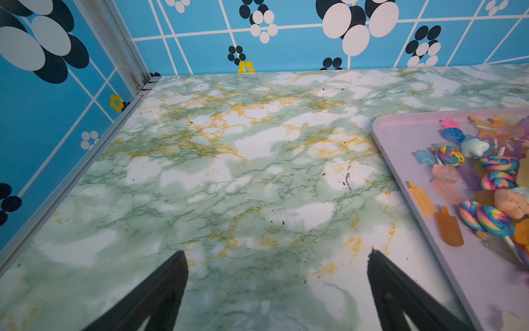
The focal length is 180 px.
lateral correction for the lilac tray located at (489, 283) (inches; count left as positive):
-6.7
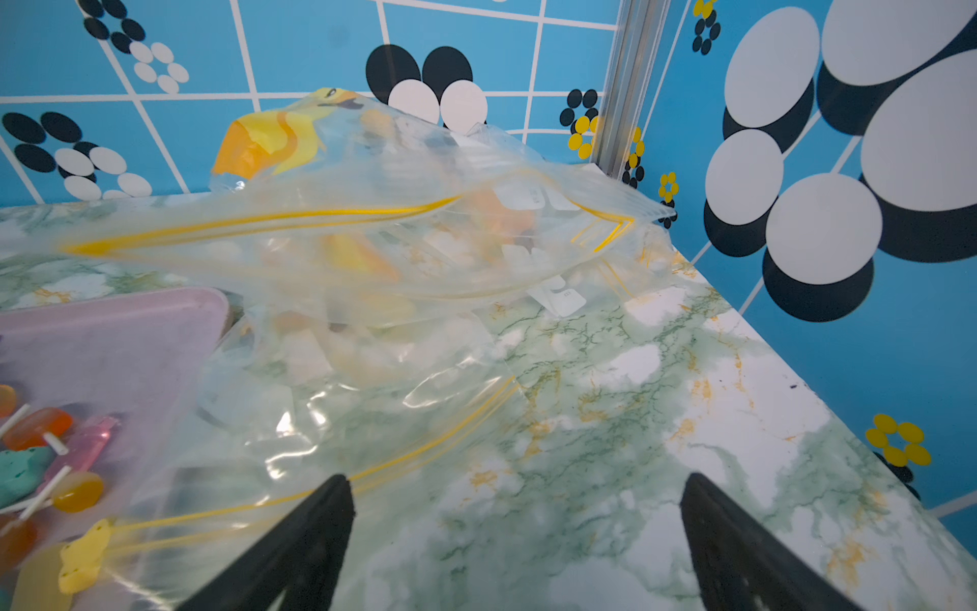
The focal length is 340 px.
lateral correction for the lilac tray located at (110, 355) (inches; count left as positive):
+9.4
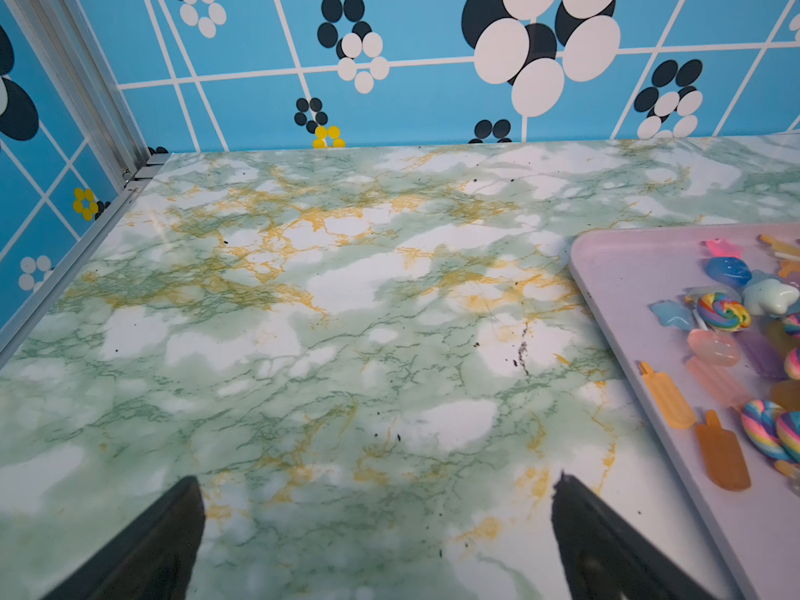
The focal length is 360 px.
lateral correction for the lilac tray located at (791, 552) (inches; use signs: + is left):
-6.9
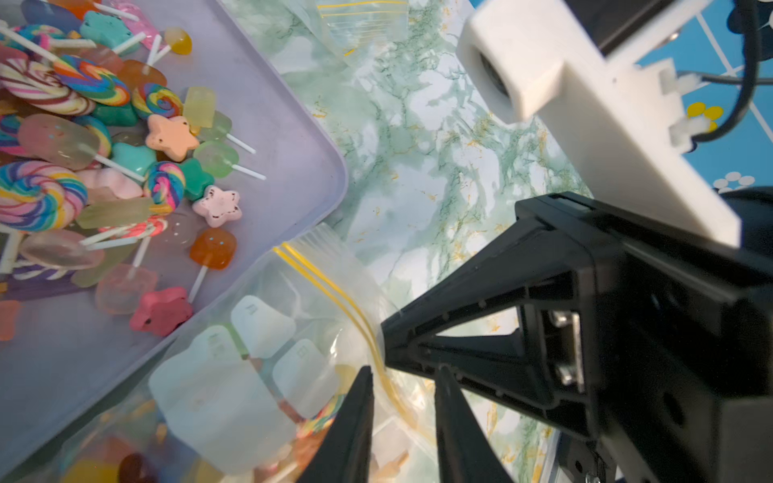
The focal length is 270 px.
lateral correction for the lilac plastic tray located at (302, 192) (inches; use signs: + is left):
+2.8
